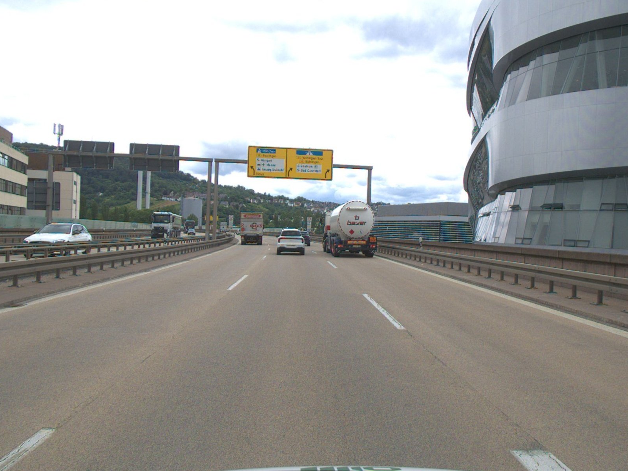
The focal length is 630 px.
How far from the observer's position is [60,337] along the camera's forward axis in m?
9.12

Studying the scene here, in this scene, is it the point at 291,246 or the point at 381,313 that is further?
the point at 291,246

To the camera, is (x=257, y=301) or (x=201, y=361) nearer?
(x=201, y=361)

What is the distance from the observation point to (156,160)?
5967 cm

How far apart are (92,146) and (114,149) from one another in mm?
2079

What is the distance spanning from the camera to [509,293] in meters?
16.6

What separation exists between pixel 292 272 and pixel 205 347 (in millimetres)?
15885

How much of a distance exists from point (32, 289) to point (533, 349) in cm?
1147

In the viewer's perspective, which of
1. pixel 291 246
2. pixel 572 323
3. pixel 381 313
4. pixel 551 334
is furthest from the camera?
pixel 291 246

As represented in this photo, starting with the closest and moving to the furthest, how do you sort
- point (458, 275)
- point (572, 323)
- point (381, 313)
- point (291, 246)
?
1. point (572, 323)
2. point (381, 313)
3. point (458, 275)
4. point (291, 246)

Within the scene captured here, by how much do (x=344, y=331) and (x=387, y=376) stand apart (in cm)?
324

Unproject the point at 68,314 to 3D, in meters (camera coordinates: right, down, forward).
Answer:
(-4.46, 1.37, 11.56)

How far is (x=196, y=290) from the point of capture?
16.7 m

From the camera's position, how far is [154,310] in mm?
12345

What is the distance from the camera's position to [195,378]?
6.77m

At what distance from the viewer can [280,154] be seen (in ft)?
195

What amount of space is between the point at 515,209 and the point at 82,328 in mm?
67736

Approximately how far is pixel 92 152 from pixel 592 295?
5254cm

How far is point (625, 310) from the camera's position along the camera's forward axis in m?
12.3

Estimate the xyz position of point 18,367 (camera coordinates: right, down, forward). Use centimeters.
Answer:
(-332, 142, 715)

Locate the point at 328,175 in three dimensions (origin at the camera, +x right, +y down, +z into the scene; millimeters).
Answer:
(1364, -5408, 59890)

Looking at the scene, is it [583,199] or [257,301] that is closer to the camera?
[257,301]

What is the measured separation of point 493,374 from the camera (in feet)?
23.5
